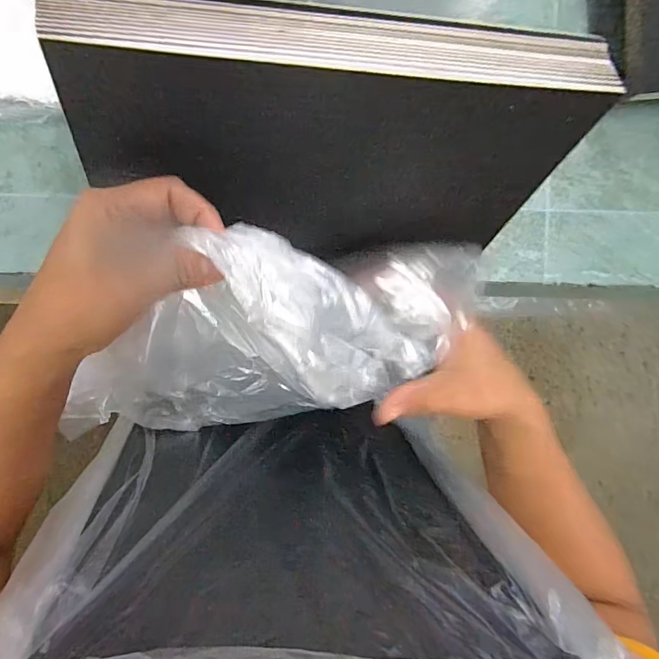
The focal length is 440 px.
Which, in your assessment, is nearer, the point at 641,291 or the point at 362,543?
the point at 362,543

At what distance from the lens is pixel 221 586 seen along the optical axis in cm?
21.7

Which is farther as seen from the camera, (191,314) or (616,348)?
(616,348)

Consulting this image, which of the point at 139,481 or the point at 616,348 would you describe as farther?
the point at 616,348

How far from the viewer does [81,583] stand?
0.626ft

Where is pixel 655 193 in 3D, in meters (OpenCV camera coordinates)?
(0.279, -0.116, 0.449)

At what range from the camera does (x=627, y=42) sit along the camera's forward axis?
0.416 metres

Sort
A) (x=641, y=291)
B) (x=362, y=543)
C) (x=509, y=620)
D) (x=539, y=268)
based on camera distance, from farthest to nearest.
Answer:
(x=641, y=291) → (x=539, y=268) → (x=362, y=543) → (x=509, y=620)

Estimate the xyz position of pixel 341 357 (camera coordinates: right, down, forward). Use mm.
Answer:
(3, 16, 227)

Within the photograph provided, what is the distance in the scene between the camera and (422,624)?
0.715ft

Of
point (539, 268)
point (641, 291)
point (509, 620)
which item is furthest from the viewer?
point (641, 291)

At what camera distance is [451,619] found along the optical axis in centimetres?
22.5

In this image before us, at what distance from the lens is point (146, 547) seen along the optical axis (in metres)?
0.226

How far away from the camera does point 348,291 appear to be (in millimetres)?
184

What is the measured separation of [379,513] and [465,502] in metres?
0.063

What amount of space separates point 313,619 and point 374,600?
35 millimetres

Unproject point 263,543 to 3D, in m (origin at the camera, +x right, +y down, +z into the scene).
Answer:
(-0.042, 0.128, 0.248)

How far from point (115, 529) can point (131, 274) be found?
0.151m

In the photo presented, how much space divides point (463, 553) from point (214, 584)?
0.147 m

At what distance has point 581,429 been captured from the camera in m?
1.451

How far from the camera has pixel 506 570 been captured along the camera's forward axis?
255 mm

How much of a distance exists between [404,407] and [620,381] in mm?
1436

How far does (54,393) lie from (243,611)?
0.167 m
